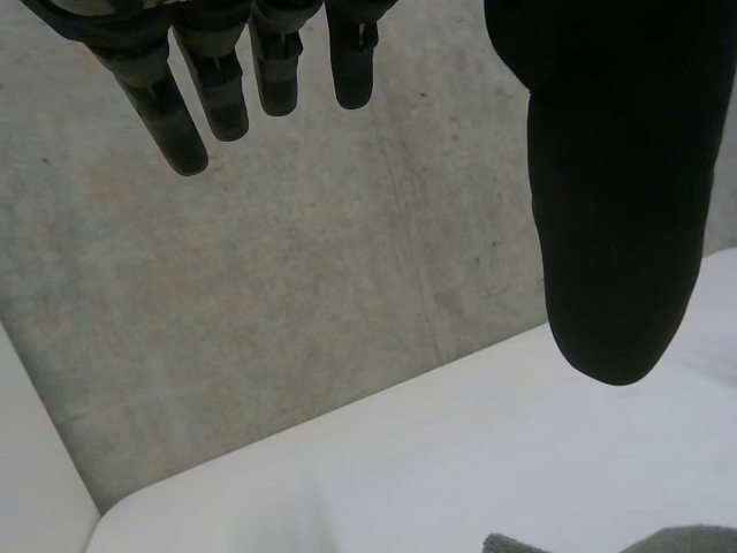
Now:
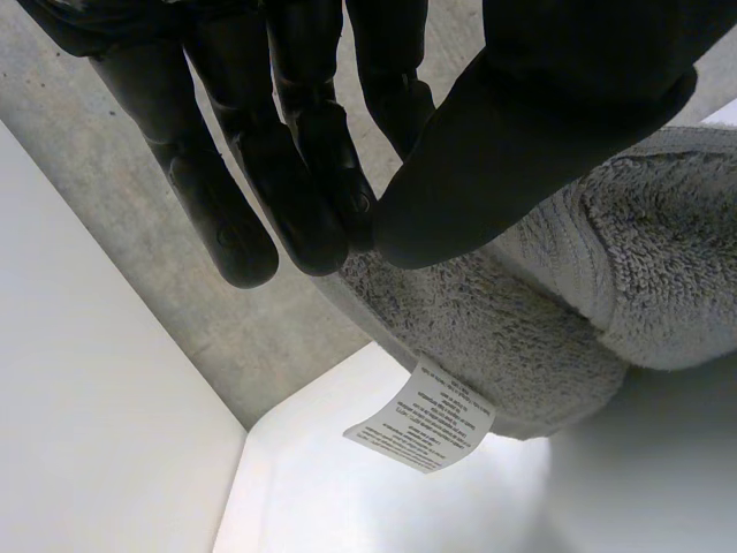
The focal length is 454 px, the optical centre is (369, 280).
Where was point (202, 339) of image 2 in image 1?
[76, 408]
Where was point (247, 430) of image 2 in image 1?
[101, 513]
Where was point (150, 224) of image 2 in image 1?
[54, 280]
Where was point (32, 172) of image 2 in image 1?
out of view
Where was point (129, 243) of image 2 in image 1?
[23, 295]
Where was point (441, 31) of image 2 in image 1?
[394, 177]
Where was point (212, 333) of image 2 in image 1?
[91, 404]
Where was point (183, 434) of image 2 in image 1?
[24, 532]
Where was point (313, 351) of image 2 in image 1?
[195, 441]
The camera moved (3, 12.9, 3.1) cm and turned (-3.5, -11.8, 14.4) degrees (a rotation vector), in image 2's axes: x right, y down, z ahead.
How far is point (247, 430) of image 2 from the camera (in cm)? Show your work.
Same point in image 1: (101, 513)
Lens distortion: small
Corrected for the turn = (101, 513) rotated by (3.5, 11.8, -14.4) degrees = (274, 504)
Parallax in y = 504 - 430 = 74 px
Pixels from centre = 504 - 280 = 224 px
Depth = (focal length · move down - pixels from centre · move ahead) / parallax = (454 · 12.9 - 224 · 3.1) / 74 = (5856.6 - 694.4) / 74 = 5162.2 / 74 = 69.8 cm
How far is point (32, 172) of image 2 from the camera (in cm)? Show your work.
Same point in image 1: out of view, so can't triangulate
Depth ≈ 58.8 cm
